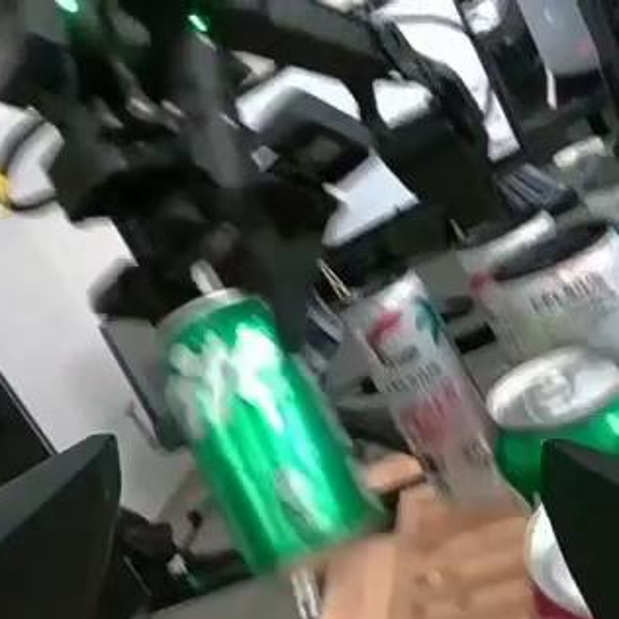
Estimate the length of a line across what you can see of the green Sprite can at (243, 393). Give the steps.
True size ~ 11.6 cm
Edge pixels: (198, 300), (320, 552)
Apparent size = sqrt((320 - 198)**2 + (552 - 300)**2) = 280 px
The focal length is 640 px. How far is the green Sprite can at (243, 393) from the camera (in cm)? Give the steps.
Depth = focal length * true size / apparent size = 640 * 11.6 / 280 = 26.5 cm
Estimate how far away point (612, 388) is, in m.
0.22
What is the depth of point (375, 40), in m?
0.49
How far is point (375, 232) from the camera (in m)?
3.50
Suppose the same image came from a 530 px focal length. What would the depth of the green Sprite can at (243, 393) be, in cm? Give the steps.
Depth = focal length * true size / apparent size = 530 * 11.6 / 280 = 22.0 cm
